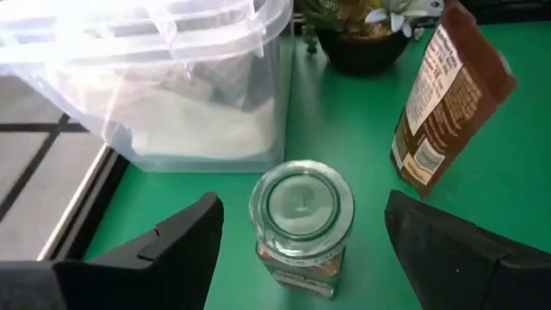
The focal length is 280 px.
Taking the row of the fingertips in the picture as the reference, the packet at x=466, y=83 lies above it.
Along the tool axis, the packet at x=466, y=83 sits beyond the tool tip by 5.3 centimeters.
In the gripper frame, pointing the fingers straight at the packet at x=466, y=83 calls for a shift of 8.8 centimeters to the right and 4.3 centimeters up.
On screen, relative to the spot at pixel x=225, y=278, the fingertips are higher.
